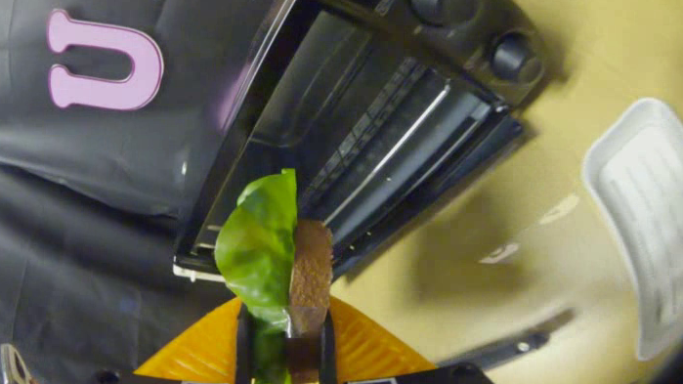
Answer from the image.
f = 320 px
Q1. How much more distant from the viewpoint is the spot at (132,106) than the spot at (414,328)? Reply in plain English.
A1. Just about 36.6 centimeters.

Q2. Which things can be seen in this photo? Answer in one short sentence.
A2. There is a toaster oven, a pink letter, a white tray, black sheeting, a green leafy item, a brown piece and orange gripper fingers.

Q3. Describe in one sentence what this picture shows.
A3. A gripper with orange fingers holds a green leafy item and a brown piece in front of an open black toaster oven on a tan surface.

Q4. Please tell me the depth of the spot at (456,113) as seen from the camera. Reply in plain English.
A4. 21.7 centimeters, roughly.

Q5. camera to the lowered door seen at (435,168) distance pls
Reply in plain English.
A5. Roughly 24.1 centimeters.

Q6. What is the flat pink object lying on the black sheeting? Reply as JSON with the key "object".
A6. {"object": "letter U"}

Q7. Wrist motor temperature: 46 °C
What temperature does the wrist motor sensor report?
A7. 46 °C

